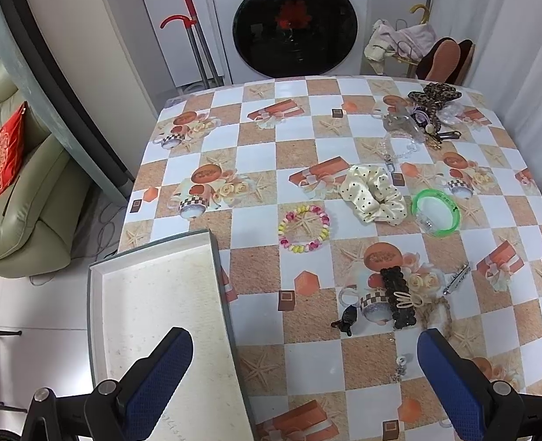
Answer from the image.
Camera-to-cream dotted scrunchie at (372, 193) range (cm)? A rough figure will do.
About 35 cm.
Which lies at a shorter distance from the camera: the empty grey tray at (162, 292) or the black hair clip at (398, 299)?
The black hair clip.
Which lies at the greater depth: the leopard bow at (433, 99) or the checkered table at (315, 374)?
The leopard bow.
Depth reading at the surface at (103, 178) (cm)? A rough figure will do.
About 100 cm.
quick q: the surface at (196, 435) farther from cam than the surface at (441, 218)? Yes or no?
No.
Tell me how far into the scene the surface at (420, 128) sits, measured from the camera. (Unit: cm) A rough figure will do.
About 42 cm.
